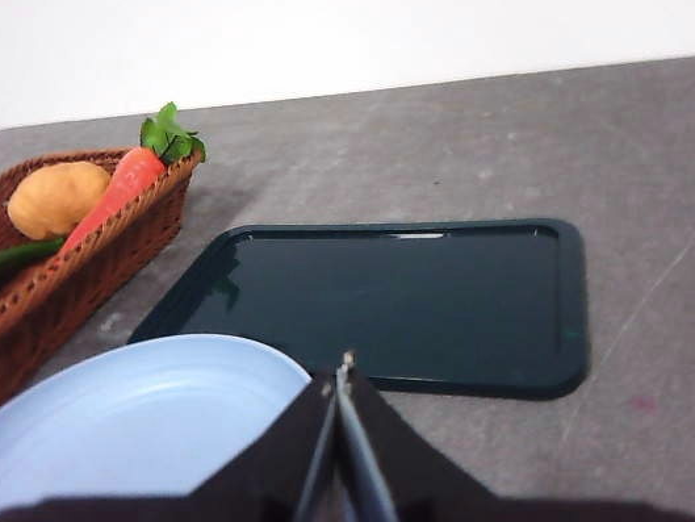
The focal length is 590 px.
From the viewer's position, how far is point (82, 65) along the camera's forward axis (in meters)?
0.851

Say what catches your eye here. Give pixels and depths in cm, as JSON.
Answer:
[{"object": "blue plate", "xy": [105, 441], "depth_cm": 30.7}, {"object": "dark rectangular tray", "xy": [393, 304], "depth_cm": 35.7}]

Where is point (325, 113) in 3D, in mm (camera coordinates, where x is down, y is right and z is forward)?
(-178, -27, 717)

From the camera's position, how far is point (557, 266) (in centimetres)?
35.9

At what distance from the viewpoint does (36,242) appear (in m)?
0.488

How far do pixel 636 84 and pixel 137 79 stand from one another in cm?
63.9

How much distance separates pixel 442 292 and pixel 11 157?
0.701 m

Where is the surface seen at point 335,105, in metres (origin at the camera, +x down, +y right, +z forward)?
(-0.192, -0.015, 0.736)

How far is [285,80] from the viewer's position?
2.571ft

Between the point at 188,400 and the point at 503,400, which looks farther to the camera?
the point at 188,400

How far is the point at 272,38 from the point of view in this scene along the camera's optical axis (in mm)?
757

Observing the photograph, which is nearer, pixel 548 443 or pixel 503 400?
pixel 548 443

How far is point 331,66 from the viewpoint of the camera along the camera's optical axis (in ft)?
2.478

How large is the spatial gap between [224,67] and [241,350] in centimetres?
57.8

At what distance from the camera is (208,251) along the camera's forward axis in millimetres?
456

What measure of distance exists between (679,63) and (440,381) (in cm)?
51.9

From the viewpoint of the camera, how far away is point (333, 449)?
0.111m

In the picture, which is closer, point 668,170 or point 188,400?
point 188,400
